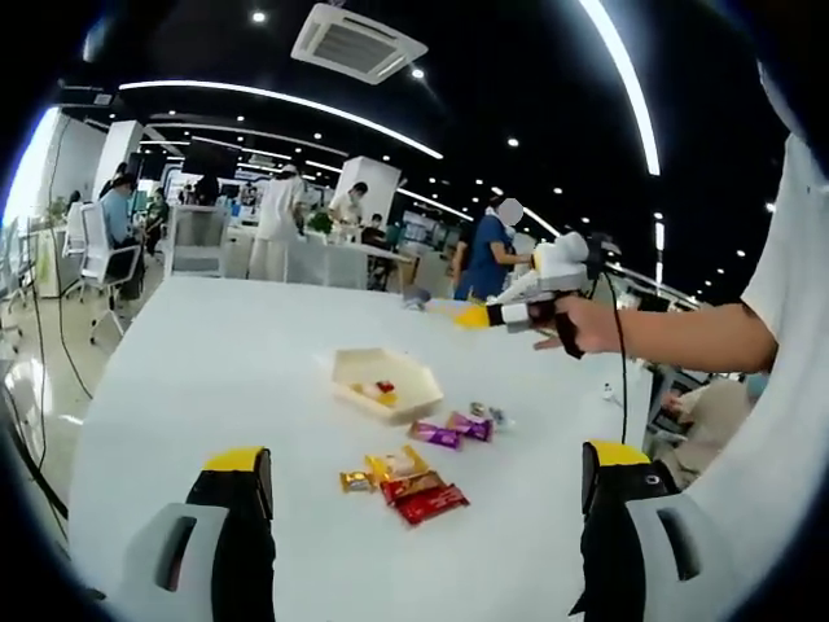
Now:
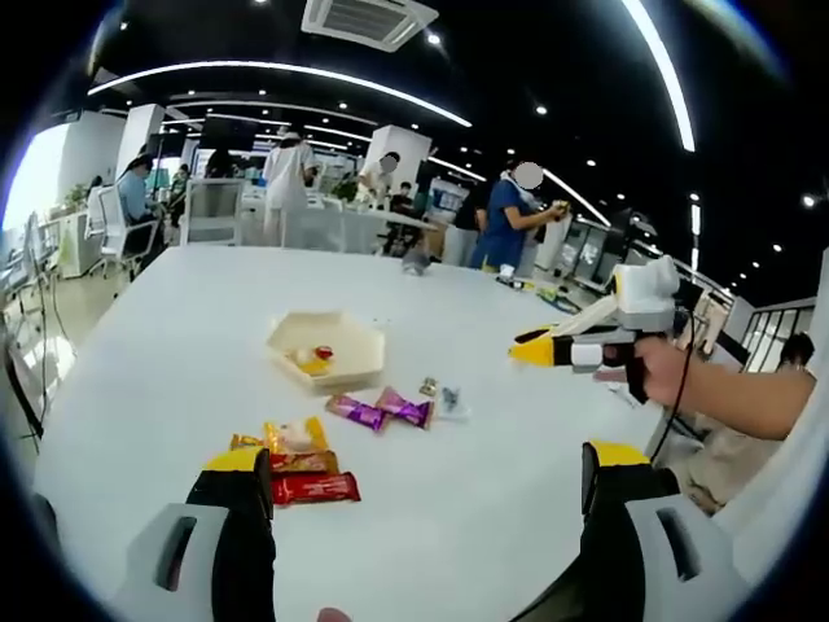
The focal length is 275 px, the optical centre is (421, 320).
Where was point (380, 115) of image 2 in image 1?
[353, 147]
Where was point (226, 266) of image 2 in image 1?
[240, 300]
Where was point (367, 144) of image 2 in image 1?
[337, 175]
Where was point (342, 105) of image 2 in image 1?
[317, 135]
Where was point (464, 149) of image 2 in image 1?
[432, 180]
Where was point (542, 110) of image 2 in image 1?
[513, 143]
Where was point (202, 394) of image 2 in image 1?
[281, 438]
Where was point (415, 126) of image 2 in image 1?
[386, 157]
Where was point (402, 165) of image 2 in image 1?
[370, 196]
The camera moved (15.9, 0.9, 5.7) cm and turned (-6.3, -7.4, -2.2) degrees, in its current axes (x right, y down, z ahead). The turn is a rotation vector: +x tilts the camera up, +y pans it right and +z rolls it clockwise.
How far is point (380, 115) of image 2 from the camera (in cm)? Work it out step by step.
Match in image 1: (353, 147)
Lens distortion: too large to triangulate
Estimated depth ~ 445.6 cm
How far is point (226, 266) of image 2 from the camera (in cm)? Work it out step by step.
Match in image 1: (240, 300)
Lens distortion: too large to triangulate
Estimated depth ~ 67.3 cm
